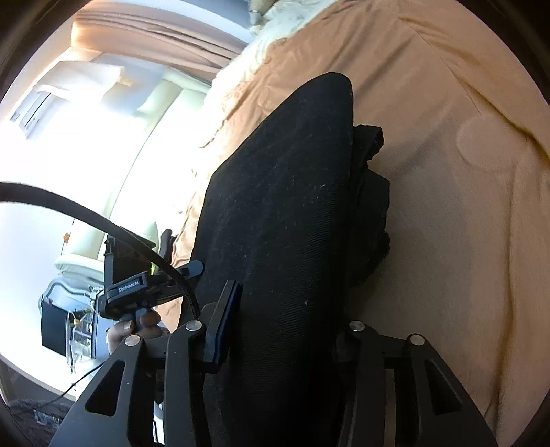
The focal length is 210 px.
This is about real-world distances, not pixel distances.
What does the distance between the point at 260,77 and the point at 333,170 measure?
67.9 cm

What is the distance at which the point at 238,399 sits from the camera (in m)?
0.075

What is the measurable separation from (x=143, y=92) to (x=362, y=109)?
1.868 m

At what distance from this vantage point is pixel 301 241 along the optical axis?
0.088 metres

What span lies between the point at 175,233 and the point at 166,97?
1.307 metres

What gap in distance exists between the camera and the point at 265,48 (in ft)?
1.980

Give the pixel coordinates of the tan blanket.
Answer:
[463,240]

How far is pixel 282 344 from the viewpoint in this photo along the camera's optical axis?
0.245 feet

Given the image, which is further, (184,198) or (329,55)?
(184,198)

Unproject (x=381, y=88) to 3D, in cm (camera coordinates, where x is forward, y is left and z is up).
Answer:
(14.4, -9.4, 12.9)

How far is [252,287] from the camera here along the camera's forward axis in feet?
0.323

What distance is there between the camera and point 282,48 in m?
0.514

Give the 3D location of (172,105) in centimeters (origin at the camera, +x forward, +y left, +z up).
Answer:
(132.9, 78.3, 99.2)

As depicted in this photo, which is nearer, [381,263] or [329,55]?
[381,263]

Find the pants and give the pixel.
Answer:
(285, 213)

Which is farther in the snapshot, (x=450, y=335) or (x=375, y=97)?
(x=375, y=97)

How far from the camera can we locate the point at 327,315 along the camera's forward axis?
7.6 centimetres

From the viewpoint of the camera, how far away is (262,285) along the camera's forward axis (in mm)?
94

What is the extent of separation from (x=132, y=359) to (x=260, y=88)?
677 millimetres
